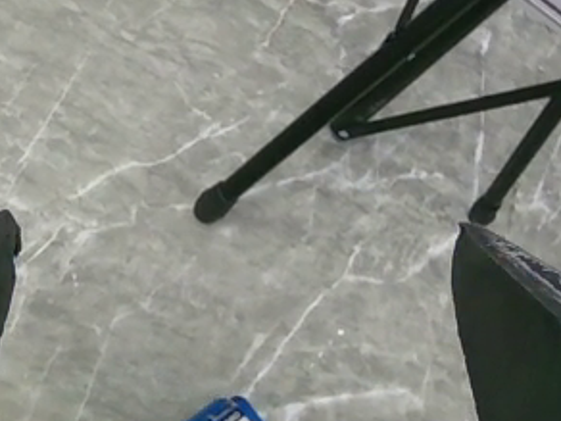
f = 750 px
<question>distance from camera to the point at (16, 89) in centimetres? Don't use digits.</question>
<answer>forty-two centimetres</answer>
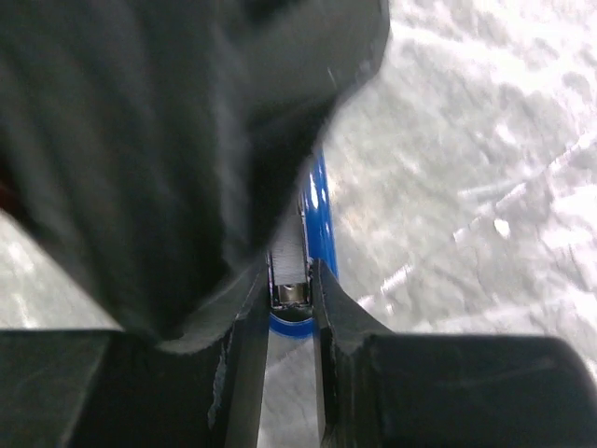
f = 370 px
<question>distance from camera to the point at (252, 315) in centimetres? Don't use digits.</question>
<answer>ten centimetres</answer>
